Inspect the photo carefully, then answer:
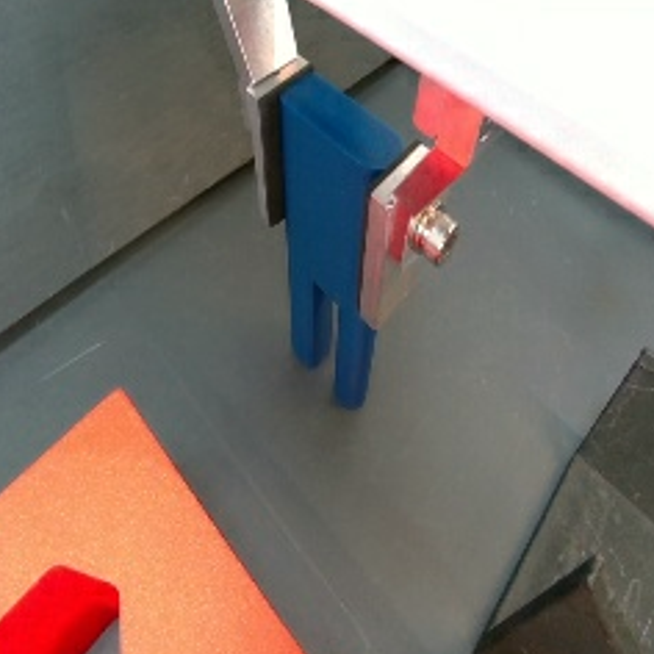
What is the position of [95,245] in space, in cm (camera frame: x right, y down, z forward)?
(-11.7, -3.1, 21.3)

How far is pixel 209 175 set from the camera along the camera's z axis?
245 mm

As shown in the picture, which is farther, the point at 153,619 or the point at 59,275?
the point at 59,275

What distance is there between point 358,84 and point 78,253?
21.0 centimetres

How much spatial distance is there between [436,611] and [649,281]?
18.5cm

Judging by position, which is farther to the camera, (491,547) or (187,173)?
(187,173)

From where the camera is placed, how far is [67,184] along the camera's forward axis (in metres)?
0.206

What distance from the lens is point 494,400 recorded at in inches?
7.84

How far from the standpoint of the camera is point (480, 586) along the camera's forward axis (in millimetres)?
161

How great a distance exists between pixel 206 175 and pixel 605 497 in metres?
0.224

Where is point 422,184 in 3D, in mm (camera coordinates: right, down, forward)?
(24, -27, 110)

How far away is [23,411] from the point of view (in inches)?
7.25

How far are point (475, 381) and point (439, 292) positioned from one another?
0.042 m

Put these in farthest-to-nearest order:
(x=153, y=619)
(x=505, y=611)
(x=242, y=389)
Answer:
1. (x=242, y=389)
2. (x=505, y=611)
3. (x=153, y=619)

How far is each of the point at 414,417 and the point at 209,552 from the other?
107 mm

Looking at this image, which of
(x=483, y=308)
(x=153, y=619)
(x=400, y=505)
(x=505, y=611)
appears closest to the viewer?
(x=153, y=619)

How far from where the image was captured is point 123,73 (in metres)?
0.218

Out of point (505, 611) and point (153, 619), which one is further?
point (505, 611)

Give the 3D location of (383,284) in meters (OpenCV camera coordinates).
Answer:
(0.016, -0.009, 0.124)

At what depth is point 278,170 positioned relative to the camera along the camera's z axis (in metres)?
0.140

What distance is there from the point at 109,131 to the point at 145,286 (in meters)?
0.062

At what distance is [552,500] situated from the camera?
0.564 feet

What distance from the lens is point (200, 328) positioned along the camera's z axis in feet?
0.688
